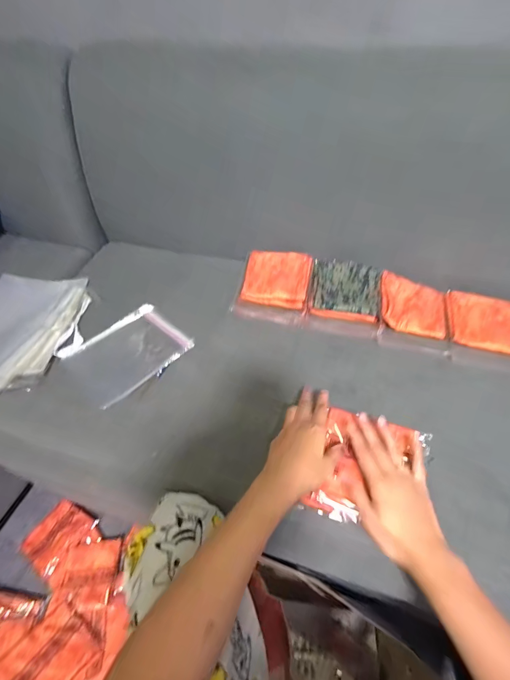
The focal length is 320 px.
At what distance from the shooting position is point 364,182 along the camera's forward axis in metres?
0.70

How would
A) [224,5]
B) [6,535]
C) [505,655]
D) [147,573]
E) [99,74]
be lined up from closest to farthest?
[505,655] → [147,573] → [224,5] → [99,74] → [6,535]

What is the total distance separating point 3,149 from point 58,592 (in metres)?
1.17

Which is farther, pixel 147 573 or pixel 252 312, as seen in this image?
pixel 252 312

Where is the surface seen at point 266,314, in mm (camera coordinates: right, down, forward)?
(21, -47, 594)

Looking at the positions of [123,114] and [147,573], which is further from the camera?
[123,114]

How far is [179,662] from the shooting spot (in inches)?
9.46

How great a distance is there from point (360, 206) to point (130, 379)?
602mm

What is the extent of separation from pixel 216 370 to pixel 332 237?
433mm

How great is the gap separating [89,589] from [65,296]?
1.939 feet

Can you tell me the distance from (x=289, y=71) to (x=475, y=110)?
35.8cm

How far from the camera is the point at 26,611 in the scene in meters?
0.62

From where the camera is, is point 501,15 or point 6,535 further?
point 6,535

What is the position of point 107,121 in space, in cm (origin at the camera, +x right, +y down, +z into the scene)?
(-30.3, -44.7, 65.1)

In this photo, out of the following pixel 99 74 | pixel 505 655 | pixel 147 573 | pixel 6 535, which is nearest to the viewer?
pixel 505 655

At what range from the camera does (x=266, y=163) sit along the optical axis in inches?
26.03

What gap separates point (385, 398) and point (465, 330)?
209 millimetres

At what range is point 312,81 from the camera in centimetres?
62.4

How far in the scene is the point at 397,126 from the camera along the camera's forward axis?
25.88 inches

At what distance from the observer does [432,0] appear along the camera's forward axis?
564mm

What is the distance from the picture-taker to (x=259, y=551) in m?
0.30

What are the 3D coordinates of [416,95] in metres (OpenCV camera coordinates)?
(0.321, -0.487, 0.632)

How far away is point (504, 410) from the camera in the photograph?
1.508 feet
